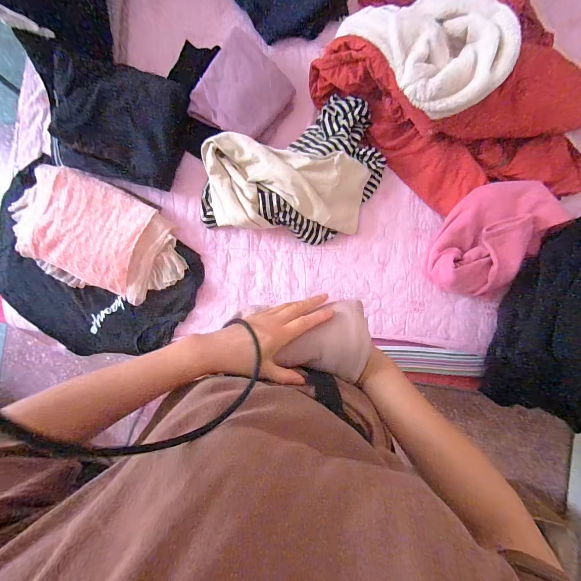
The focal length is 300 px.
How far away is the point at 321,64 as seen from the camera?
693 millimetres

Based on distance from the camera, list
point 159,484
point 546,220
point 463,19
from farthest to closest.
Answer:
point 546,220, point 463,19, point 159,484

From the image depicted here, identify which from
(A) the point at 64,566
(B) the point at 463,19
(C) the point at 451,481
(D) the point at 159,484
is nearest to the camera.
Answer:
(A) the point at 64,566

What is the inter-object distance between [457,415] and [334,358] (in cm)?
127.6

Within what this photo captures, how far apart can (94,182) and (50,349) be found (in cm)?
88.3

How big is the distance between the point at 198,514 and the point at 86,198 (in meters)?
0.83

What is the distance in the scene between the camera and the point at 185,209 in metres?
0.81

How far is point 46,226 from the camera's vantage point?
2.431ft

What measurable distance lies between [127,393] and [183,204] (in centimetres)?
62.7

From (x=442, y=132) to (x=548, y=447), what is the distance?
1.36 metres

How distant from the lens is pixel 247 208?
2.365 feet

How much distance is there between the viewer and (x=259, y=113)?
2.496ft

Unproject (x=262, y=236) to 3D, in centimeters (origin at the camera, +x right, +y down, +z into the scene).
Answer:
(-7.6, -14.6, 80.3)

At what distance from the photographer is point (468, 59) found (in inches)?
23.97

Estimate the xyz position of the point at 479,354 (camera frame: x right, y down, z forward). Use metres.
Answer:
(0.491, 0.167, 0.770)

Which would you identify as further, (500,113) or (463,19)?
(500,113)

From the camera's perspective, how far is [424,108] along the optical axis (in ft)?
2.10

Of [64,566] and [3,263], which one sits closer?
[64,566]

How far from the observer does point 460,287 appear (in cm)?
73.5

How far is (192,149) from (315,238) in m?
0.42

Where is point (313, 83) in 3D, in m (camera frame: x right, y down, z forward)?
(0.060, -0.528, 0.756)

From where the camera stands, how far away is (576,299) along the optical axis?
70.7 cm

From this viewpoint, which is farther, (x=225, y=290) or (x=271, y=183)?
(x=225, y=290)
